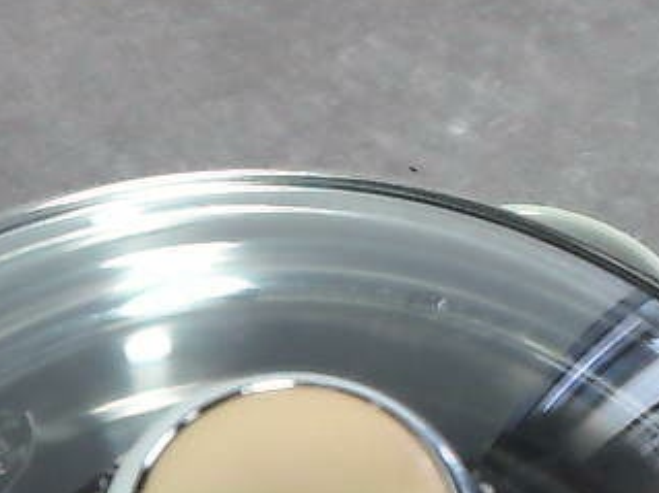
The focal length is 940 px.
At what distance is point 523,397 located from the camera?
0.154m

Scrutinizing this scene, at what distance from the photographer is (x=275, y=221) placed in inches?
6.49

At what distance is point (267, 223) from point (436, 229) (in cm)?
3.0

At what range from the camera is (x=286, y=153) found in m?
0.459

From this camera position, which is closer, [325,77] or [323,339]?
[323,339]

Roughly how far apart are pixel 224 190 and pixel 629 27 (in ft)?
1.425

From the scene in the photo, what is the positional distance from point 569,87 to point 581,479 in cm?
38.3

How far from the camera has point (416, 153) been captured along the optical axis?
1.516 ft

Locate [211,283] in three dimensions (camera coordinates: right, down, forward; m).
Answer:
(-0.021, 0.006, 0.162)

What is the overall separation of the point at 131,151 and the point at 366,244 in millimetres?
311

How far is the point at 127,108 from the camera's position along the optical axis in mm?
478

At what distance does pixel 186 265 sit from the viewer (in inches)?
6.38

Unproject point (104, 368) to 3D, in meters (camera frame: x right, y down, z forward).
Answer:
(-0.038, 0.021, 0.157)

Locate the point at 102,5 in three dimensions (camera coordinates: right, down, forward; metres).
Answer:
(-0.130, -0.138, 0.544)

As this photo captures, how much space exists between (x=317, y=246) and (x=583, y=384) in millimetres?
50

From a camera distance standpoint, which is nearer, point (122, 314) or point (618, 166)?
point (122, 314)

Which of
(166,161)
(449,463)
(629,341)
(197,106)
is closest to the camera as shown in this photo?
(449,463)

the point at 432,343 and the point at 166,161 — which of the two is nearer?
the point at 432,343

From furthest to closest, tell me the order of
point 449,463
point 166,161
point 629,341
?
1. point 166,161
2. point 629,341
3. point 449,463

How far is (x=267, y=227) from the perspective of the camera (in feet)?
0.540

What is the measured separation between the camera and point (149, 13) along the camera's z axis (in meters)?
0.540

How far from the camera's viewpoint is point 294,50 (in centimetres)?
51.8

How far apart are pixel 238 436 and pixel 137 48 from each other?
441mm
